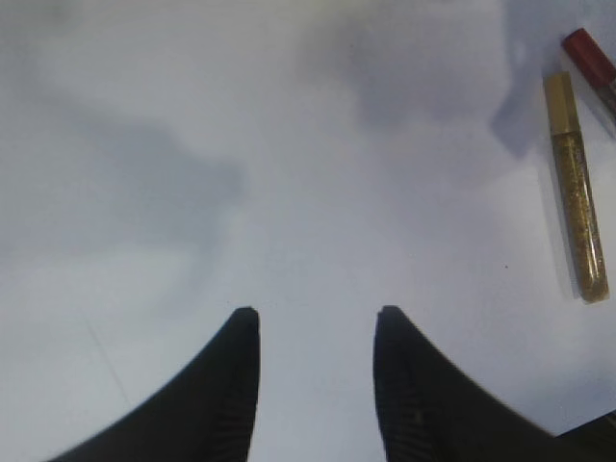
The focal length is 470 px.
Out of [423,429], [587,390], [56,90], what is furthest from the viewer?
[587,390]

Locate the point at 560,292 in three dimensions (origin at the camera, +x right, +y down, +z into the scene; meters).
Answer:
(0.145, 0.044, 0.274)

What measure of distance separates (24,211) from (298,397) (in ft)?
0.557

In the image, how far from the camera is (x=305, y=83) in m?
0.246

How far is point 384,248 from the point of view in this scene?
25.8cm

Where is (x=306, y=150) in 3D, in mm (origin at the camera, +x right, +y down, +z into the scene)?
(-1, -34, 249)

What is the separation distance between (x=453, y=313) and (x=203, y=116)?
173mm

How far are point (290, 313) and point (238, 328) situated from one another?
0.153 metres

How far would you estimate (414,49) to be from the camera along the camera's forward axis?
0.252 meters

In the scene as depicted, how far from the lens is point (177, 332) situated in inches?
9.78

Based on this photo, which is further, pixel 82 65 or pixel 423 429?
pixel 82 65

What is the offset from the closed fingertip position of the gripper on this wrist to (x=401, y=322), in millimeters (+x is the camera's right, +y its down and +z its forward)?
(19, -7, -12)

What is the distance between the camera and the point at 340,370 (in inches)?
10.29

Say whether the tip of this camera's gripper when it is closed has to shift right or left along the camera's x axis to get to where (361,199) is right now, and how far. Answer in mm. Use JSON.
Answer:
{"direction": "right", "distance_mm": 27}

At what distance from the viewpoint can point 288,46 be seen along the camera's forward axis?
24.3 centimetres

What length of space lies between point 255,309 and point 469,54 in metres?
0.178

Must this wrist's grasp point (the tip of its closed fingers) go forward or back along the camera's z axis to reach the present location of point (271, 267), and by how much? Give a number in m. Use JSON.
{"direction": "forward", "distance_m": 0.131}

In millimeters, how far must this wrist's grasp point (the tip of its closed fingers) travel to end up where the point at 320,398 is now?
157

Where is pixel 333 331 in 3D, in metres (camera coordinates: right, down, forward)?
(0.014, 0.063, 0.259)

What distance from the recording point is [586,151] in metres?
0.268

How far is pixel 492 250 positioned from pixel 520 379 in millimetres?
78

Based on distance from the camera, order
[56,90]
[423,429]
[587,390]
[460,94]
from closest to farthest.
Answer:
[423,429] → [56,90] → [460,94] → [587,390]

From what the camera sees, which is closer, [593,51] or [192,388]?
[192,388]

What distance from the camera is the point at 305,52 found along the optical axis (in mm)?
245

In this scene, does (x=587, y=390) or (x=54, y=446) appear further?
(x=587, y=390)

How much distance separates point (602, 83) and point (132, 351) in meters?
0.286

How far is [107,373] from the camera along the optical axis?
9.68 inches
